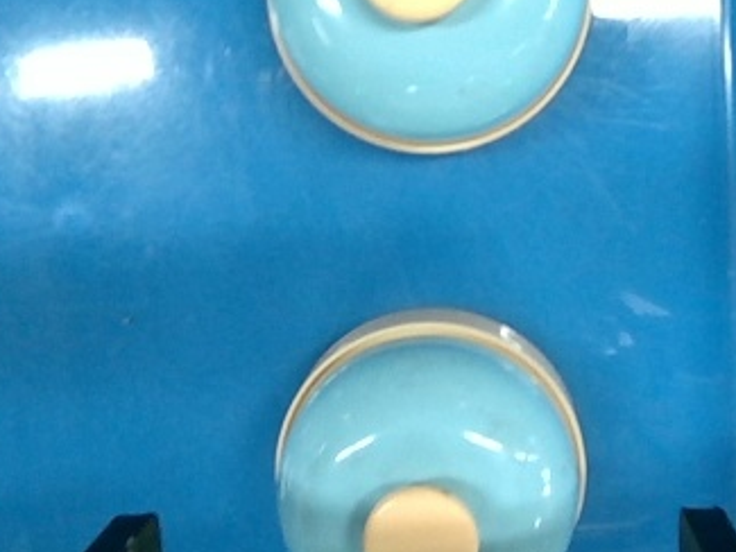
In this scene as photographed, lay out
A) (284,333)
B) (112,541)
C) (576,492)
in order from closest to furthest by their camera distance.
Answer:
(112,541) < (576,492) < (284,333)

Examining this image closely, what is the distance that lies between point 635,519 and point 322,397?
76 millimetres

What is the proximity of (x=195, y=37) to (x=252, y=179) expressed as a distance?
32 millimetres

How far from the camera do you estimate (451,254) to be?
0.187 metres

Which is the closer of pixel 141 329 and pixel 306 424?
pixel 306 424

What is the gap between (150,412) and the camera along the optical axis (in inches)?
7.96

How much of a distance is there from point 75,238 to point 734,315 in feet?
0.467

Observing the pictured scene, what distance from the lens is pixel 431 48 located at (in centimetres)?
14.6

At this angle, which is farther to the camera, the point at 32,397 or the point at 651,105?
the point at 32,397

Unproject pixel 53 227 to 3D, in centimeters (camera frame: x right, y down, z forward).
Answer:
(-6.7, -1.1, 19.8)

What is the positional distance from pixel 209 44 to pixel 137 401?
0.080 metres

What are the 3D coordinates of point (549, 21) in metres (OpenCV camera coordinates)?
(0.031, -0.044, 0.148)

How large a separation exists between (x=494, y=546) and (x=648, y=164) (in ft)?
0.271

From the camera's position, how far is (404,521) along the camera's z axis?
15.3 centimetres

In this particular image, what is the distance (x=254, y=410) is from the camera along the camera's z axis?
0.653ft

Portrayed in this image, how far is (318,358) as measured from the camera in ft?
0.640

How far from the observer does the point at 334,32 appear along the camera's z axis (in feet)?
0.488

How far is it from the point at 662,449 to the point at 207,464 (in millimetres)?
100

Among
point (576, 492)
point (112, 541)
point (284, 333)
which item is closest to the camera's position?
point (112, 541)

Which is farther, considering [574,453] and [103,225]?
[103,225]

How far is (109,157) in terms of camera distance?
19.4cm

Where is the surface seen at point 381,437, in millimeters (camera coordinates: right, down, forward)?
(3, 28, 159)

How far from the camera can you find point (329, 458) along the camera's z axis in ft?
0.530
